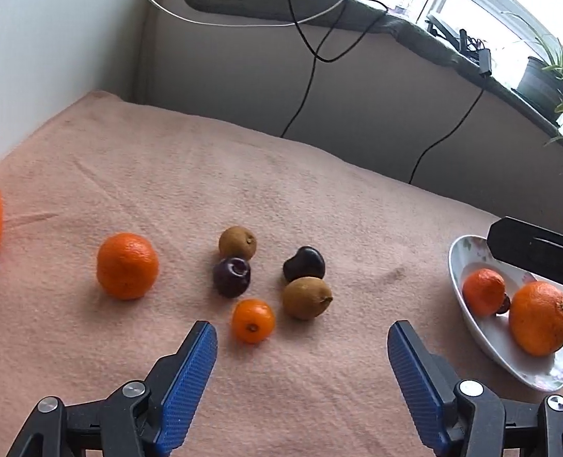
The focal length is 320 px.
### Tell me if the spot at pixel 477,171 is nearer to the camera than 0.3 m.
nope

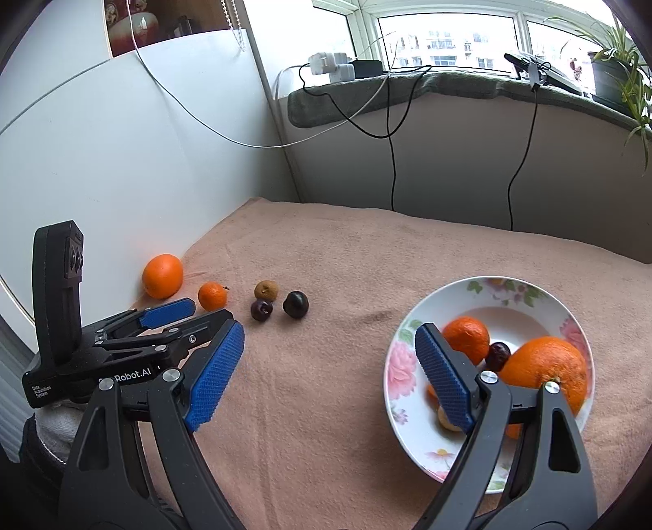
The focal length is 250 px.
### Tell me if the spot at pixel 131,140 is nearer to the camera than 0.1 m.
nope

